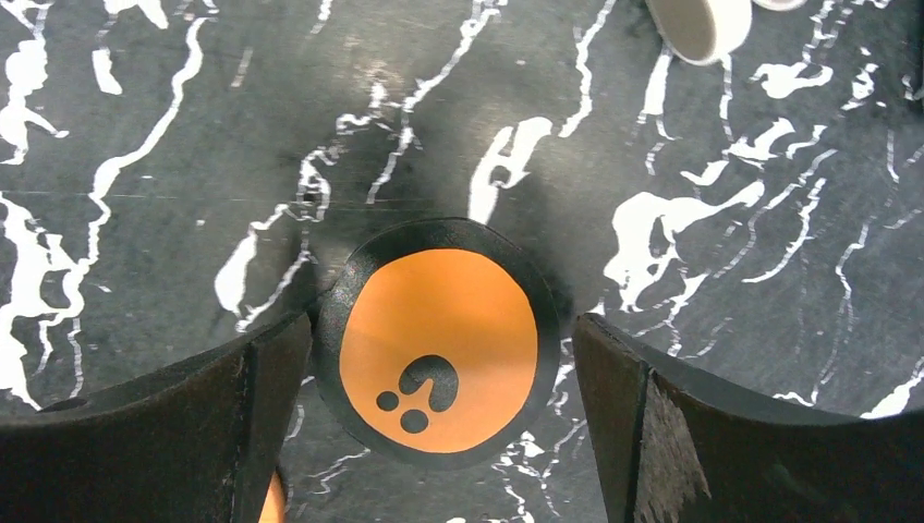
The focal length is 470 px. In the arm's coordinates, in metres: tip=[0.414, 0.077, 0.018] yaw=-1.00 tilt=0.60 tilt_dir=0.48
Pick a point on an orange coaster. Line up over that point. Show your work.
Orange coaster: pixel (434, 353)
Spot straight below the gripper: (438, 321)
Gap right in the image ~ -0.001 m
Gap up in the image ~ -0.011 m
Image right, in the arm's axes = (cos(yaw), sin(yaw)) = (cos(-1.00), sin(-1.00)) = (0.540, -0.841)
Image up, in the arm's axes = (-sin(yaw), cos(yaw)) = (0.841, 0.540)
Move = gap right * image right + gap up * image up = -0.001 * (0.540, -0.841) + (-0.011) * (0.841, 0.540) = (-0.010, -0.005) m
Target = tip + move = (0.414, 0.077) + (-0.010, -0.005) = (0.404, 0.072) m
Length of the move = sqrt((-0.010)**2 + (-0.005)**2) = 0.011 m
Lined up to begin with (within 0.02 m)? 0.011 < 0.02, so yes
